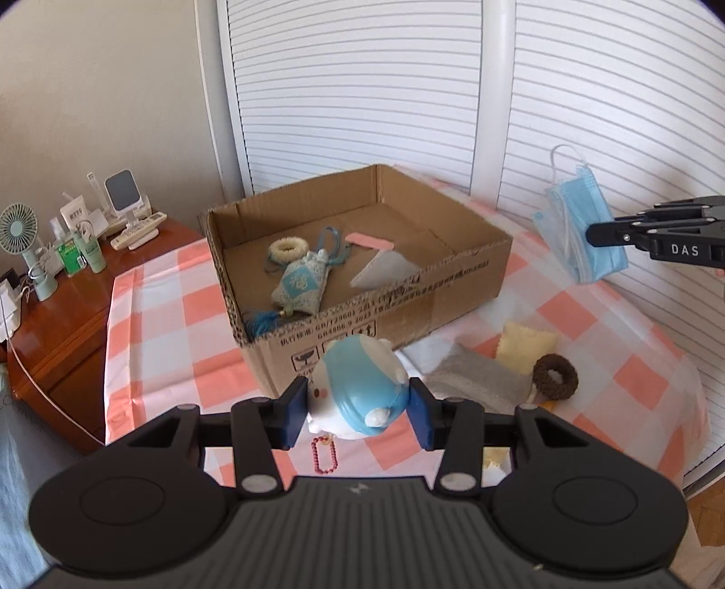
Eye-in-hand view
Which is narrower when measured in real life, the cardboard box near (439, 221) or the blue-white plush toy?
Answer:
blue-white plush toy
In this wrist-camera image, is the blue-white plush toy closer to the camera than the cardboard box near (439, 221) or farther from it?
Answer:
closer
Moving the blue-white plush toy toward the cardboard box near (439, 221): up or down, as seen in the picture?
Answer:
up
